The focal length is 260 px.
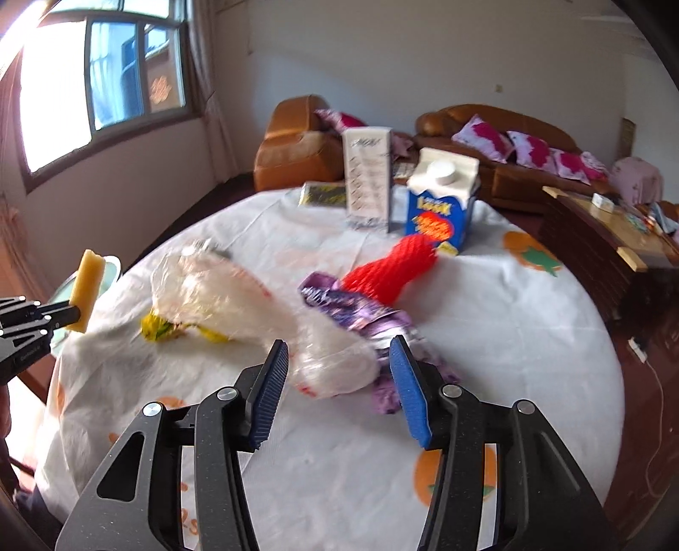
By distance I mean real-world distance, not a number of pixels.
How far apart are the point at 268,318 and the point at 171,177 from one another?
82.34 inches

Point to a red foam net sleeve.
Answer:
[391, 271]

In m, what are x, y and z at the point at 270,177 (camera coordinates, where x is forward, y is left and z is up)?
(1.159, 0.308, 0.482)

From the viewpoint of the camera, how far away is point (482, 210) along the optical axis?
33.7 centimetres

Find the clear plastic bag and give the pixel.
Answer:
(255,305)

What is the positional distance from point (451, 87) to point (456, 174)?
2.659 meters

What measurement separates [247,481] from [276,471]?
0.020m

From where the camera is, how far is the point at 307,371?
13.1cm

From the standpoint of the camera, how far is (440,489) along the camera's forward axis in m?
0.041

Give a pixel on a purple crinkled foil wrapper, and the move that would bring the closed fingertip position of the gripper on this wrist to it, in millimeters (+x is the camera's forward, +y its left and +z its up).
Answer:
(361, 310), offset (43, -16, 16)

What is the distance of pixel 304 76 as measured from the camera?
1949mm

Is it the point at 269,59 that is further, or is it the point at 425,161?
the point at 269,59

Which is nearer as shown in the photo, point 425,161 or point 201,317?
point 201,317

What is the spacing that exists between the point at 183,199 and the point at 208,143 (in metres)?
0.688

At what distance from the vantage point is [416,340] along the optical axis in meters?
0.138

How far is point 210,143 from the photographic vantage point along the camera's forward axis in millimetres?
2083

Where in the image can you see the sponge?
(87,288)

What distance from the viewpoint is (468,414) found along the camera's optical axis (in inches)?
2.40

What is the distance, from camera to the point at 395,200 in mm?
397

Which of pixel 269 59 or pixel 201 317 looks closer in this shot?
pixel 201 317

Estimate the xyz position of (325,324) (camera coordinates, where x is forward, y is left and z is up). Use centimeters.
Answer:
(14.5, 0.6, -2.6)
